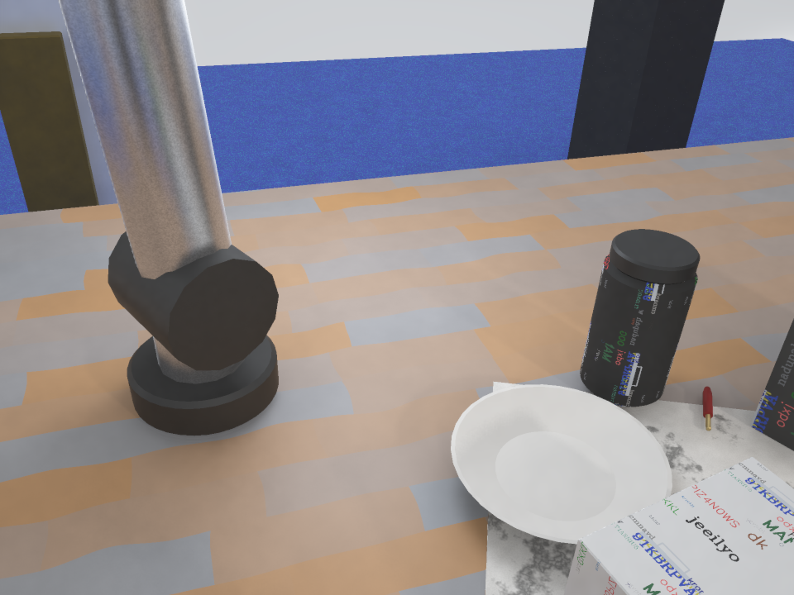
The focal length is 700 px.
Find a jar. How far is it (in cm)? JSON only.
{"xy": [638, 316], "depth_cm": 53.2}
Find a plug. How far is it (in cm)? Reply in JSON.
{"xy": [707, 406], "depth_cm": 57.8}
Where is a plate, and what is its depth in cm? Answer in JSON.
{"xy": [557, 460], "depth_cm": 52.6}
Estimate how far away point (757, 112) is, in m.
3.938
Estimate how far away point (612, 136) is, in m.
2.738
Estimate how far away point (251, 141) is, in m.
3.303
